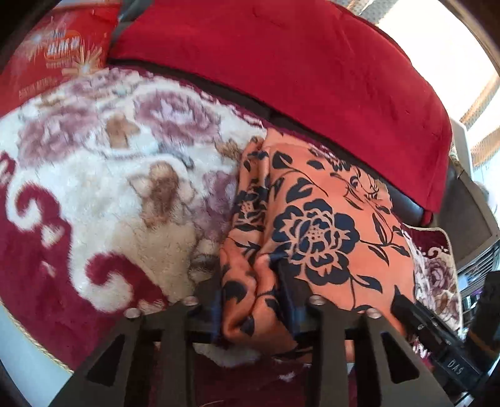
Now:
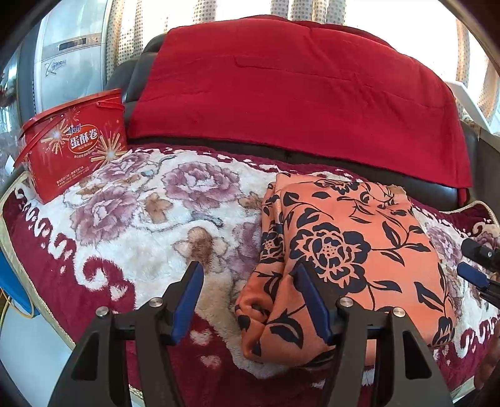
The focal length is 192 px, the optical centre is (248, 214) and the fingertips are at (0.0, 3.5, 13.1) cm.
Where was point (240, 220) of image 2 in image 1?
[214, 167]
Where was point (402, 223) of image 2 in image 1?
[387, 221]
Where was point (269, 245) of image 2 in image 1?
[246, 208]
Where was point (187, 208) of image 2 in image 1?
[155, 138]
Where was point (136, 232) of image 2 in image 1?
[87, 156]
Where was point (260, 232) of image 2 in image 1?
[236, 188]
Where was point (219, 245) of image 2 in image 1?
[185, 191]
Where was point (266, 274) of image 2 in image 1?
[241, 243]
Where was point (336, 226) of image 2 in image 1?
[329, 205]
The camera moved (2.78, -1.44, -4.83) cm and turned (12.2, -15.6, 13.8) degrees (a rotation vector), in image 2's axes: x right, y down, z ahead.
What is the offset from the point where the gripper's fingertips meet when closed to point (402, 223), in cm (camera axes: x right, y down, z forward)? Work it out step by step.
Same point in image 1: (387, 221)
Lens distortion: large, but it mostly cancels out here
With the camera's turn undone = (387, 221) rotated by (-12.2, 15.6, -13.8) degrees = (494, 219)
Parallax in x = 494 − 402 = 92 px
Pixels from centre = 494 − 248 = 246 px
Depth = (focal length × move right − pixels from centre × move ahead) ÷ parallax = (192 × 2.78 − 246 × (-4.83)) ÷ 92 = (533.76 − (-1188.18)) ÷ 92 = 1721.94 ÷ 92 = 18.7 cm
Right of the camera ≈ 19.7 cm
Down from the camera ≈ 1.1 cm
From the fingertips = (right, down, depth) − fingertips = (19.7, 1.1, 18.7) − (0.0, 3.5, 13.1) = (19.7, -2.4, 5.6) cm
Between the fingers? no
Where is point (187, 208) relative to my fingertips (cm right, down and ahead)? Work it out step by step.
Same point in image 1: (155, 138)
Lens distortion: too large to triangulate
Depth ≈ 29.0 cm
Right of the camera ≈ -9.7 cm
Down from the camera ≈ -1.0 cm
From the fingertips = (right, down, depth) − fingertips = (-9.7, -1.0, 29.0) − (0.0, 3.5, 13.1) = (-9.7, -4.5, 15.9) cm
Between the fingers? no
